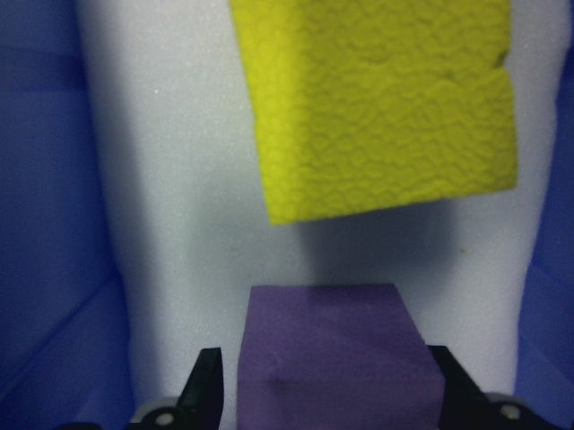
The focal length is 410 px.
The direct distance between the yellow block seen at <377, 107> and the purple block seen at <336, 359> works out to 7.3 cm.
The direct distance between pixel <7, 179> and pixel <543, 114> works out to 17.7 cm.
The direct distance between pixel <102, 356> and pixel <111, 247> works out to 4.2 cm.
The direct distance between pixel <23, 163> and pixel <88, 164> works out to 3.3 cm.
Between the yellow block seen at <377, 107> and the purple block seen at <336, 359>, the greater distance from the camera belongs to the purple block.
